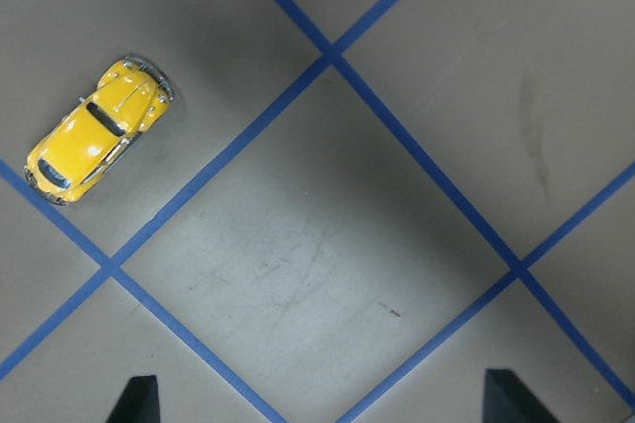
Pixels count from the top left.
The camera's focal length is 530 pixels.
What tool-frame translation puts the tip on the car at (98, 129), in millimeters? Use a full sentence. In gripper coordinates, the offset from the fingertips to the car at (98, 129) is 134 millimeters left, 80 millimeters up and 211 millimeters forward.
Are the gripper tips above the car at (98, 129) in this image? No.
